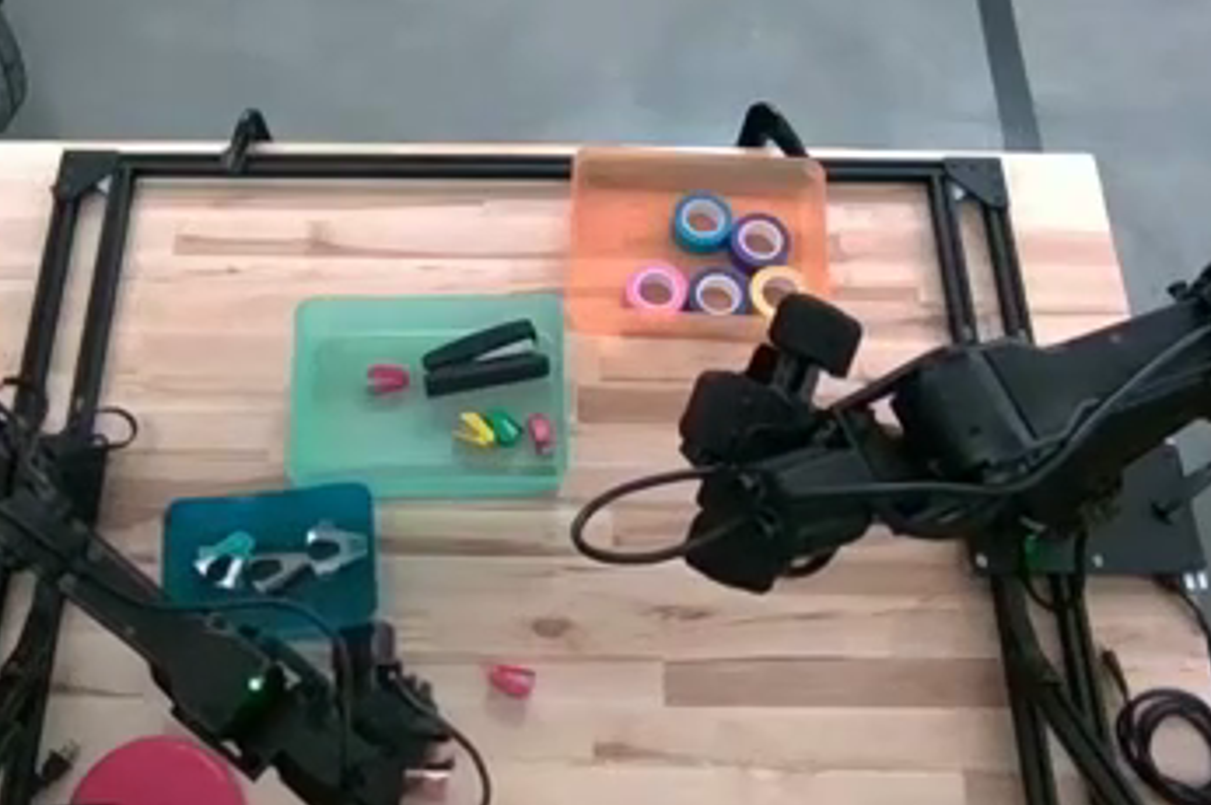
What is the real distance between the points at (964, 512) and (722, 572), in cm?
17.4
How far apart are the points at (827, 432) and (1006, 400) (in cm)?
11.7
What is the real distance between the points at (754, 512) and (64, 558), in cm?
40.4
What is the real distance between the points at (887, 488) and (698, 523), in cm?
15.4
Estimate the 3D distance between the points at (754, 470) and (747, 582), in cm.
15.1
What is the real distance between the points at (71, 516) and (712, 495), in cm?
39.5
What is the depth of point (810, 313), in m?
0.70
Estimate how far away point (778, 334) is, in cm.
70.8
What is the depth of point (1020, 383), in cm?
55.9
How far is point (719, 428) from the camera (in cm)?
65.6
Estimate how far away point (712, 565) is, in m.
0.69
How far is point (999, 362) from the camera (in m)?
0.56
